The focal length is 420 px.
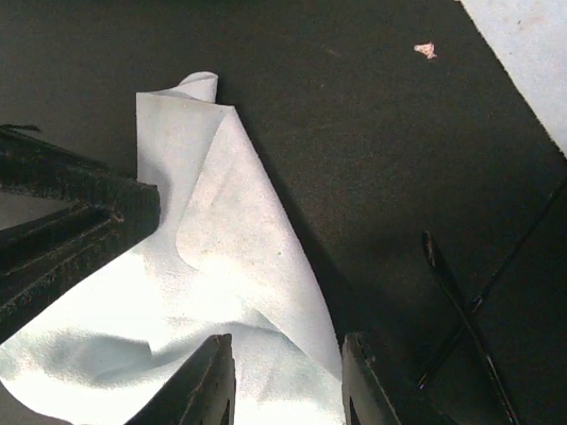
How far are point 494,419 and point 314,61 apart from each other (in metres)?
0.120

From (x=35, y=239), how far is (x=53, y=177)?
3.5cm

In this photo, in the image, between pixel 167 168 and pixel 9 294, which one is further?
pixel 167 168

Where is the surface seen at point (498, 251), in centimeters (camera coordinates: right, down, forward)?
(6.1, 1.1, 11.8)

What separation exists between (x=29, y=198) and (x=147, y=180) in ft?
0.198

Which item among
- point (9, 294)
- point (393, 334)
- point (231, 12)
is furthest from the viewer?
point (231, 12)

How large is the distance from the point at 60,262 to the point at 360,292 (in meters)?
0.087

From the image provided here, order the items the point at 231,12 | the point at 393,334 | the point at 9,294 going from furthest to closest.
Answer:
the point at 231,12, the point at 393,334, the point at 9,294

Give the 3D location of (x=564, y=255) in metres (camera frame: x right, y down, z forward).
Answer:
(0.077, 0.012, 0.114)

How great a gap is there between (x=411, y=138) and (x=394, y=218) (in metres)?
0.025

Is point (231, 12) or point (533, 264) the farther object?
point (231, 12)

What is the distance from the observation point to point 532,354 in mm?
114

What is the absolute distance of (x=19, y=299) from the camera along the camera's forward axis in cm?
10.3

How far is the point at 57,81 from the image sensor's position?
0.166m

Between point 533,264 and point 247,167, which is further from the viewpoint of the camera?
point 247,167

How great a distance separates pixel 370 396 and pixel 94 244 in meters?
0.087

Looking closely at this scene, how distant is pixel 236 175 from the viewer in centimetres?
13.6

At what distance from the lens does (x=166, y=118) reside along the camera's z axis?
143mm

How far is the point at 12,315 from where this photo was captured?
103 mm

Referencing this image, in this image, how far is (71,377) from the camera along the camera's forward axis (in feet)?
0.462

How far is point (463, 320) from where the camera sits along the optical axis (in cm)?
11.9

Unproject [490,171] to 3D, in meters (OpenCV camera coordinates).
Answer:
(0.060, -0.012, 0.120)

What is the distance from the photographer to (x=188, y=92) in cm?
14.4
